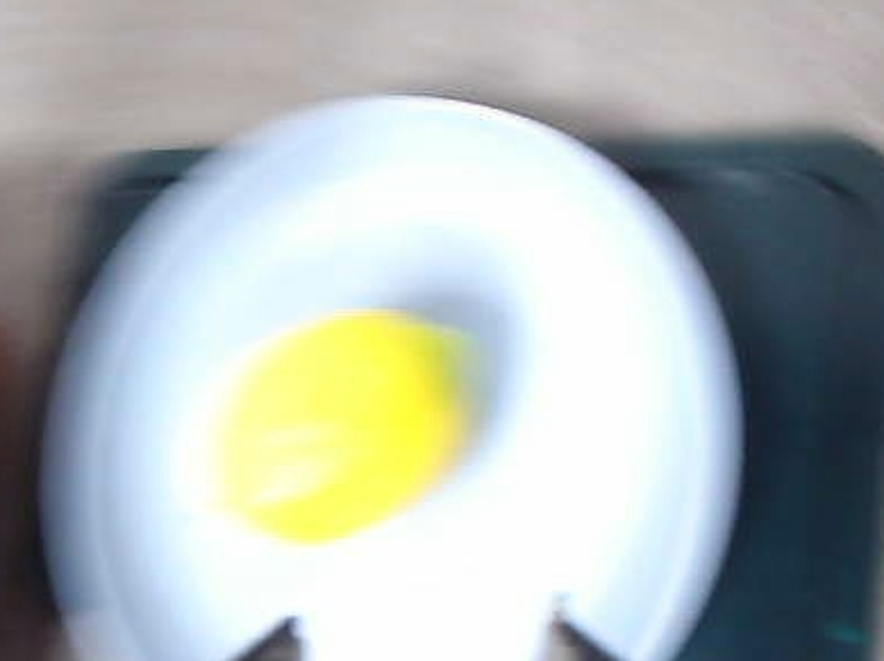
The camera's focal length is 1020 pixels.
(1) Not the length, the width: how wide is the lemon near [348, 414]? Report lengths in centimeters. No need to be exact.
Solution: 6 cm
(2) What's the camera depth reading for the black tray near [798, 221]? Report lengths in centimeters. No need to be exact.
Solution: 26 cm
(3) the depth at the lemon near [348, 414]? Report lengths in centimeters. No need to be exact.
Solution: 25 cm
